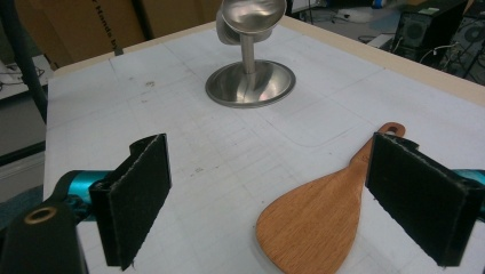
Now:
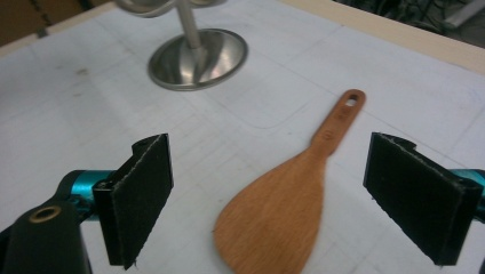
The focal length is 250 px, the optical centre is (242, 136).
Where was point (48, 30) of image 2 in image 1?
[124, 50]
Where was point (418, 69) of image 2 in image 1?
[458, 112]
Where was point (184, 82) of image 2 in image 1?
[236, 101]
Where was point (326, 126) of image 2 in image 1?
[366, 150]
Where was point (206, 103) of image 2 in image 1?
[255, 120]
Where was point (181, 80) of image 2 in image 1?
[234, 98]
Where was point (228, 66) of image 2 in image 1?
[276, 92]
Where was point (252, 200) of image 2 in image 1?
[292, 204]
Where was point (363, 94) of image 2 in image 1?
[402, 127]
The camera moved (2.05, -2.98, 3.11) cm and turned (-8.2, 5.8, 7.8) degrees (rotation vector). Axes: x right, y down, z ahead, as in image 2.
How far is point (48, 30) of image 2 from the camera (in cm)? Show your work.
Match in image 1: (124, 50)
Lens distortion: small
With the camera's turn undone = (124, 50) rotated by (8.2, -5.8, -7.8) degrees = (68, 22)
Shift in x = 68 - 48 = 20 px
Pixels from centre = 68 - 242 = -174 px
Depth = (focal length × move right - pixels from centre × move ahead) / shift = (250 × 2.05 - (-174) × 3.11) / 20 = (512.5 - (-541.14)) / 20 = 1053.64 / 20 = 52.7 cm
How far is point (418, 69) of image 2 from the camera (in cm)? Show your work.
Match in image 1: (458, 112)
Lens distortion: small
With the camera's turn undone = (458, 112) rotated by (8.2, -5.8, -7.8) degrees = (416, 52)
Shift in y = 52 - 69 = -17 px
Pixels from centre = 52 - 136 = -84 px
Depth = (focal length × move down - pixels from centre × move ahead) / shift = (250 × (-2.98) - (-84) × 3.11) / (-17) = (-745 - (-261.24)) / (-17) = -483.76 / (-17) = 28.5 cm
